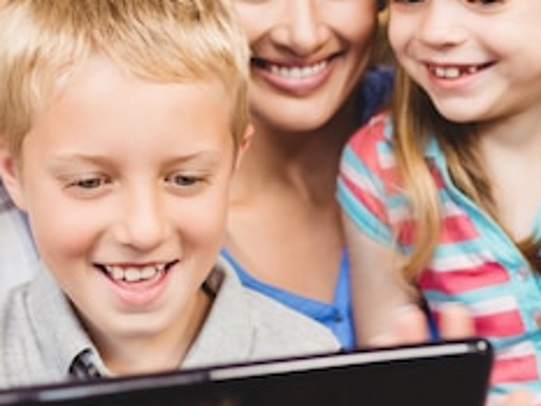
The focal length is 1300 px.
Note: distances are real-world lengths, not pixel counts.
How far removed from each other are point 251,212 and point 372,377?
85 cm

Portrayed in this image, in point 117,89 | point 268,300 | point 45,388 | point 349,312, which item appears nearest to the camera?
point 45,388

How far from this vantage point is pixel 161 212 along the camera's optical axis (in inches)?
45.0

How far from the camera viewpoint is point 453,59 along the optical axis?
141 cm

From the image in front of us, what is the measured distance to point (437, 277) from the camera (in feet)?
4.87

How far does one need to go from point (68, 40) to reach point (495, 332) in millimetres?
587

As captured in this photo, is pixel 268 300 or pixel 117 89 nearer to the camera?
pixel 117 89

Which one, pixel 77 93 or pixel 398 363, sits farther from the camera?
pixel 77 93

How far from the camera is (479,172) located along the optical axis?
4.92 feet

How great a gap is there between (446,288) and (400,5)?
324mm

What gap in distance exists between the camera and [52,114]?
1169mm

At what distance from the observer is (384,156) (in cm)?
154

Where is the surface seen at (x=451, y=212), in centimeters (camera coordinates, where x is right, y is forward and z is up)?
(21, 148, -1)

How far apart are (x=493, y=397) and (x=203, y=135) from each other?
48 cm

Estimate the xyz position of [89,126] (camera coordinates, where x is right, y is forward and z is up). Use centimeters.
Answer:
(-16, 114, 7)

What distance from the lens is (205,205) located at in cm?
118

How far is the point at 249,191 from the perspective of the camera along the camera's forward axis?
172 centimetres

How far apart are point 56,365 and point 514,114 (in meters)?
0.62

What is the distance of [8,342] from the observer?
1222 millimetres

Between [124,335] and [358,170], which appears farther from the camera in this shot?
[358,170]

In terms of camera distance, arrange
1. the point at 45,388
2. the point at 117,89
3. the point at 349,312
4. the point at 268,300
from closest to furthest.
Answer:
the point at 45,388
the point at 117,89
the point at 268,300
the point at 349,312

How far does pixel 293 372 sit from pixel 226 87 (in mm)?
432

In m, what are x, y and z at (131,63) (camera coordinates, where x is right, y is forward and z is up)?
(-0.12, 1.16, 0.12)
